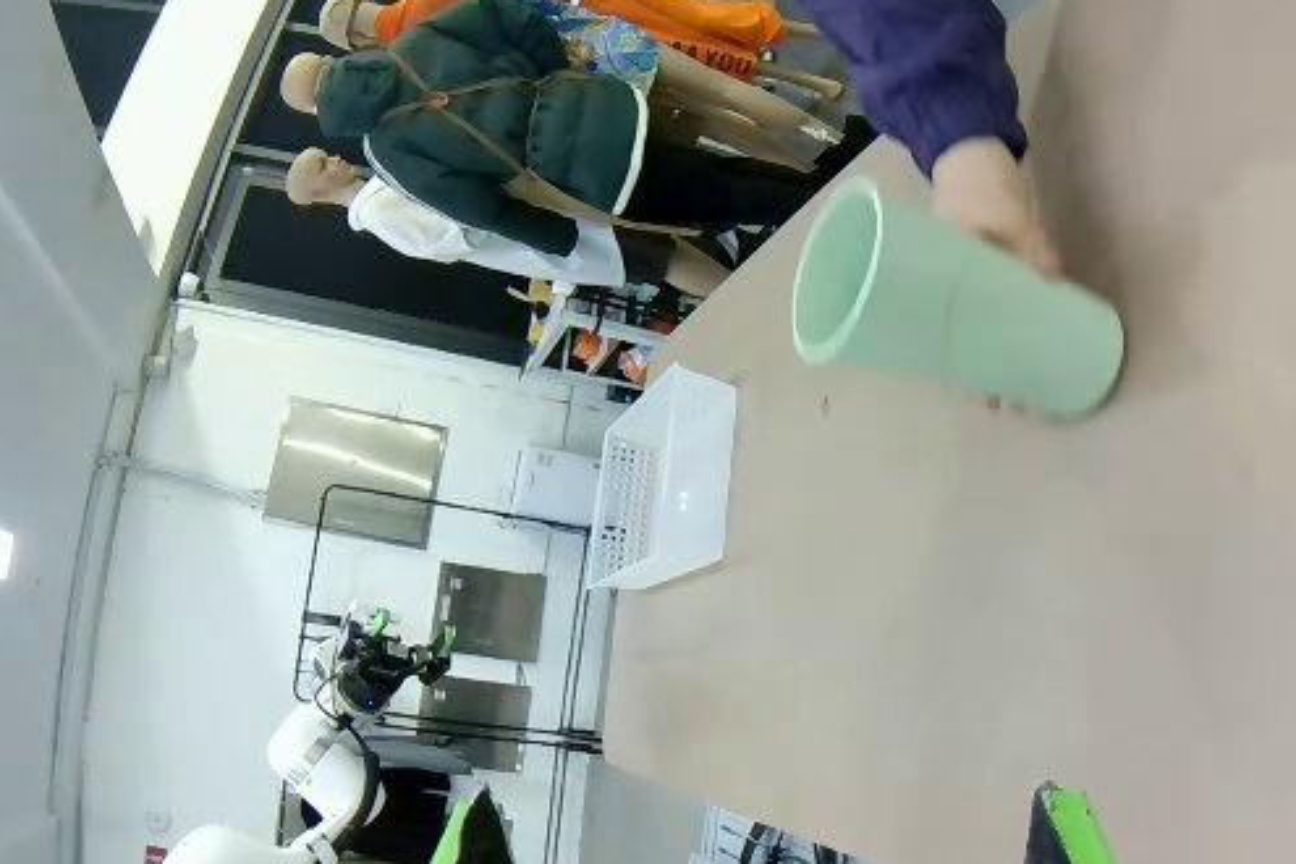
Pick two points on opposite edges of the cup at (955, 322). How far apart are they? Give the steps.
Real size ≈ 7.4 cm
Endpoints: (926, 381), (994, 245)
Size in the image = √((994 − 926)² + (381 − 245)²) = 152 px
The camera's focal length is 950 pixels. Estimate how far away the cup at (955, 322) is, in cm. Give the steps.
Depth = focal length × real size ÷ size in the image = 950 × 7.4 ÷ 152 = 46.2 cm
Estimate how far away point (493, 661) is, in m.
4.322
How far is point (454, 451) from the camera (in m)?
4.376
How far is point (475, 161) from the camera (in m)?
2.014
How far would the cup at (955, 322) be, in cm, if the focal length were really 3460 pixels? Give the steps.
Depth = focal length × real size ÷ size in the image = 3460 × 7.4 ÷ 152 = 168.4 cm
